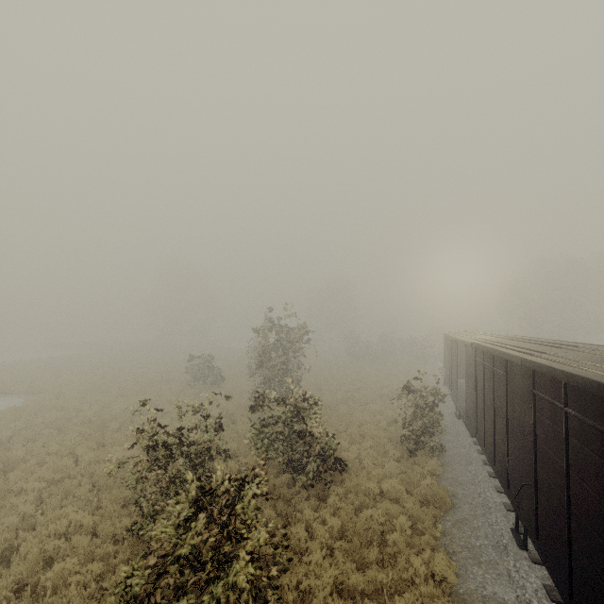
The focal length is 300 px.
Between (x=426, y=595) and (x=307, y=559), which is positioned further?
(x=307, y=559)

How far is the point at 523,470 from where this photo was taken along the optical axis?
21.5ft

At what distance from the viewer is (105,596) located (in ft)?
21.5

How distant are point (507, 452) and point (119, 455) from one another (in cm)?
1354

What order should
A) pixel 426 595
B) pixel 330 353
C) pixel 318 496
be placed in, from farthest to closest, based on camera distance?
pixel 330 353 → pixel 318 496 → pixel 426 595

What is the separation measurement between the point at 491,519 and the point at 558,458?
5365 millimetres

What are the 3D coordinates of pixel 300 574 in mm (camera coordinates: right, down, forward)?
(-32, 6184, 6859)

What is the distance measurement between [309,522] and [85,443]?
10515 millimetres

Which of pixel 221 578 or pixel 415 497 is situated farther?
pixel 415 497

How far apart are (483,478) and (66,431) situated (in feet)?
59.7

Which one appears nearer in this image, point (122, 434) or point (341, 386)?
point (122, 434)

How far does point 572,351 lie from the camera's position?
20.7 ft

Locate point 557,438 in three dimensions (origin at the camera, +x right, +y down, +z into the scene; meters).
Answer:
(4.24, 2.26, 5.02)

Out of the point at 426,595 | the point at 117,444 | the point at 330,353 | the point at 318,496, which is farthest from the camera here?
the point at 330,353

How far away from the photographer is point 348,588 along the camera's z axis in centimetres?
677

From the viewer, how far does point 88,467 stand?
11.2 meters

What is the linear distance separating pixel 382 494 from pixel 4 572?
412 inches

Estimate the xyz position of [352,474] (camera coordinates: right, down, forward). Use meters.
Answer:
(1.96, 6.68, 11.71)

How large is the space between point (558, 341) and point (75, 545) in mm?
14689

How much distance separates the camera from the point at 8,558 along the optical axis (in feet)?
25.0

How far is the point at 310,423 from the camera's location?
10.3 m

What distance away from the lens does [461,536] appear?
26.6ft
